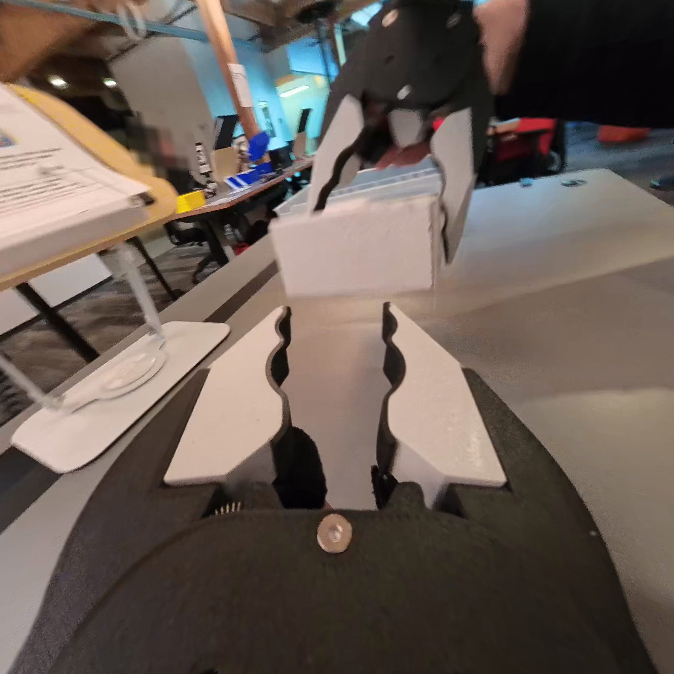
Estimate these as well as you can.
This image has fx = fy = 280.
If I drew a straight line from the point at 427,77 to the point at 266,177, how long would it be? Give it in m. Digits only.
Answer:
3.153
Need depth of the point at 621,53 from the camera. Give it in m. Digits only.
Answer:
0.217
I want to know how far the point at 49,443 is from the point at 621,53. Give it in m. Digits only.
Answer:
0.612
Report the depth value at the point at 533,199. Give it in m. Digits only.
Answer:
0.512
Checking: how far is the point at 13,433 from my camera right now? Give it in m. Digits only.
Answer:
0.327
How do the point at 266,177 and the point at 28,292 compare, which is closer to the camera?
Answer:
point at 28,292
